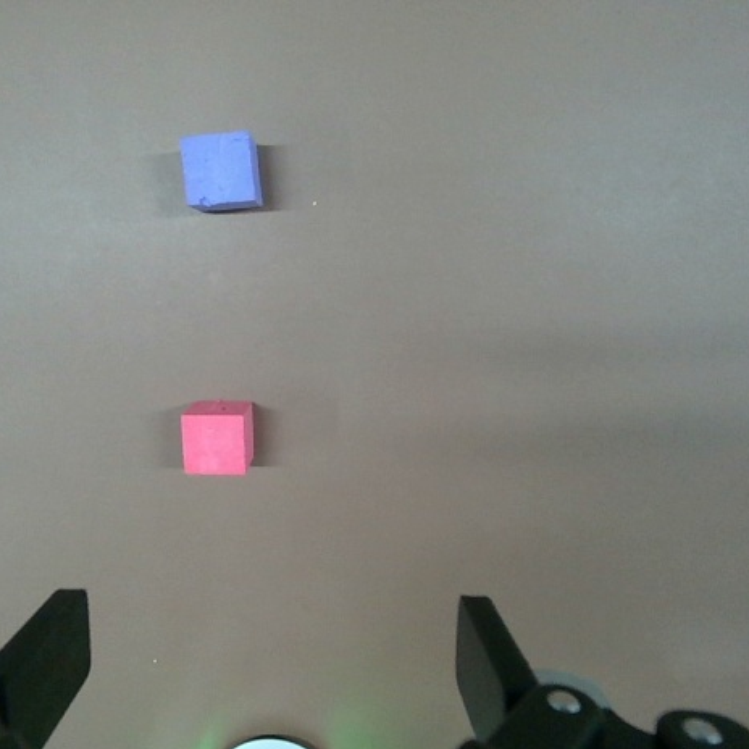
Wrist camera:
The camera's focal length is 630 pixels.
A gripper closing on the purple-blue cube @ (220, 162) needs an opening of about 0.06 m.
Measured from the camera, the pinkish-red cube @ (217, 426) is 0.59 m away.
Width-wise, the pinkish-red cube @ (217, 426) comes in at 0.07 m.
